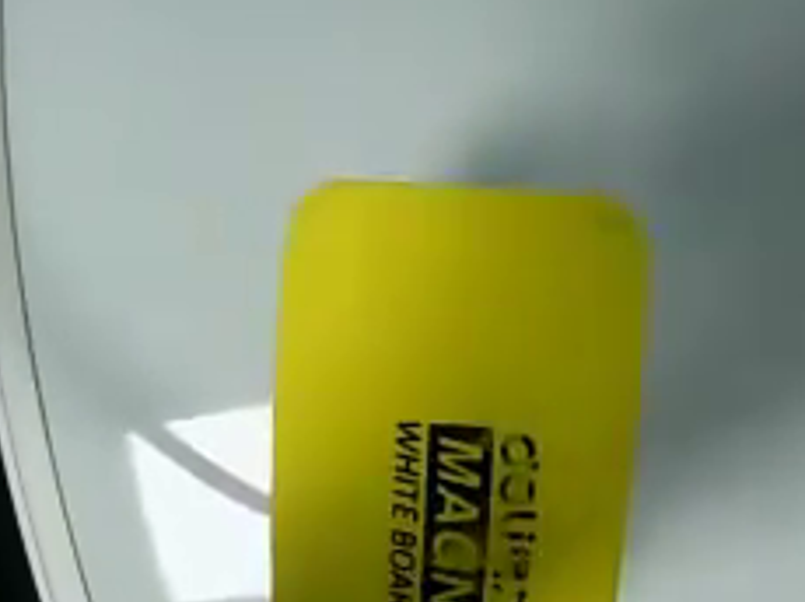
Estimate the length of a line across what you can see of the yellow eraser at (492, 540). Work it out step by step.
Physical size ≈ 4.3 cm
Endpoints: (274, 528), (620, 548)
Apparent size = sqrt((620 - 274)^2 + (548 - 528)^2) = 347 px
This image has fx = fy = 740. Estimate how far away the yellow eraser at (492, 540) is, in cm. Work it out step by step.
Depth = focal length * physical size / apparent size = 740 * 4.3 / 347 = 9.2 cm
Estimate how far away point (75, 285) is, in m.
0.179
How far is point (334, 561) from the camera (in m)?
0.087
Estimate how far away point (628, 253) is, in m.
0.089
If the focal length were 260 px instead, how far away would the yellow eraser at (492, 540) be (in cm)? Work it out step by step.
Depth = focal length * physical size / apparent size = 260 * 4.3 / 347 = 3.2 cm
